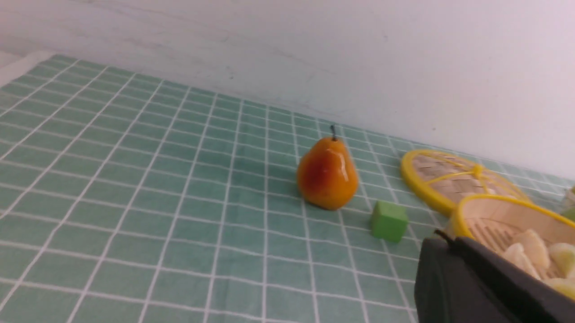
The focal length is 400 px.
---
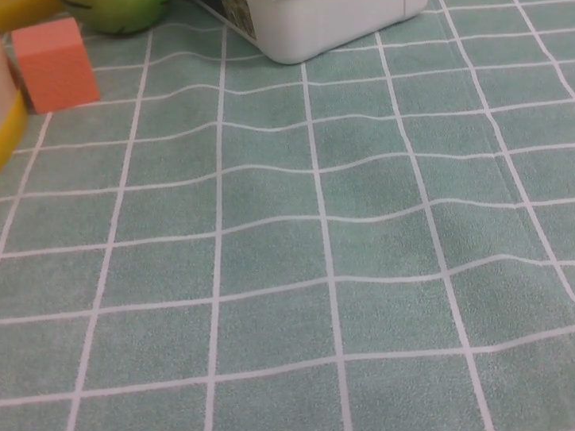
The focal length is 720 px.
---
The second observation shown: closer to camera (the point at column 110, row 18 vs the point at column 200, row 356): the point at column 200, row 356
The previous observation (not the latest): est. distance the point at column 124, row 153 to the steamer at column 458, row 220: 0.41 metres
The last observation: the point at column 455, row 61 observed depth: 0.42 metres
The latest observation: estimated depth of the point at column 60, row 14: 0.51 metres
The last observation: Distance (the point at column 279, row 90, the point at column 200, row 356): 0.19 metres
